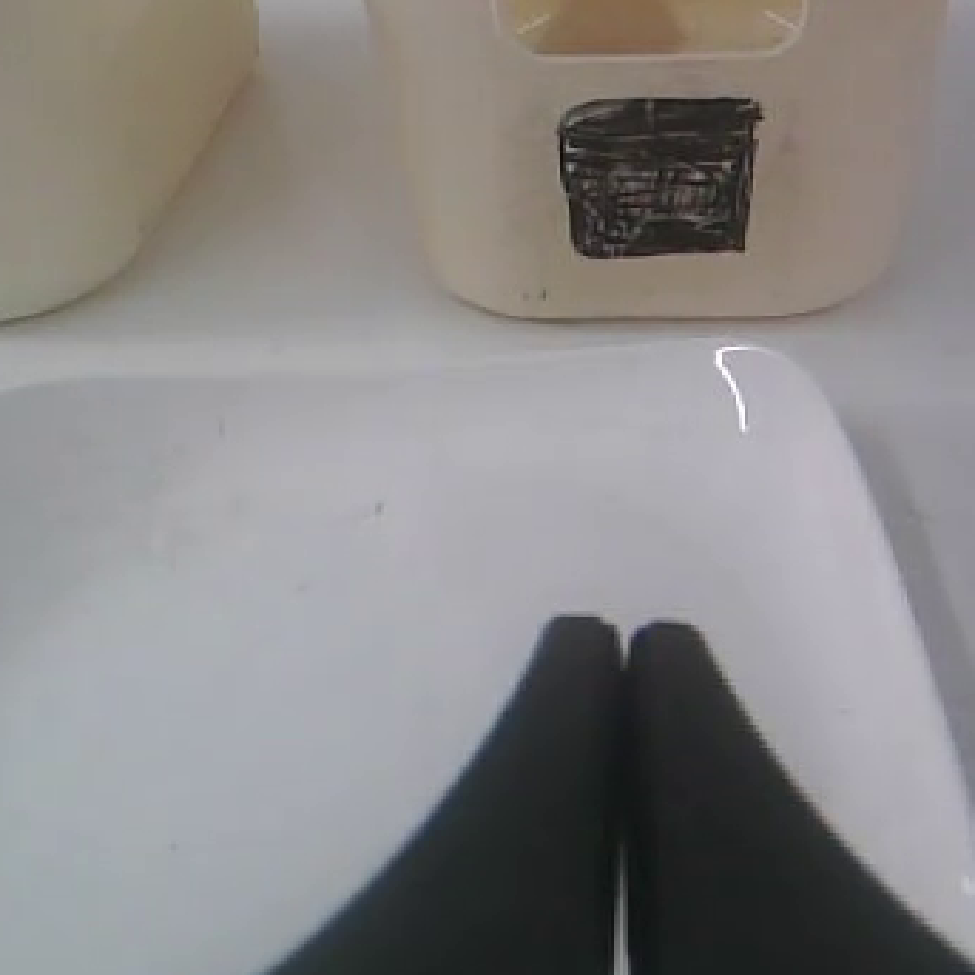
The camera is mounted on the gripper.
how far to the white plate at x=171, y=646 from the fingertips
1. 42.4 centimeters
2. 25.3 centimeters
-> 2
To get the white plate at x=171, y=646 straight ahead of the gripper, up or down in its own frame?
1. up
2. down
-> 2
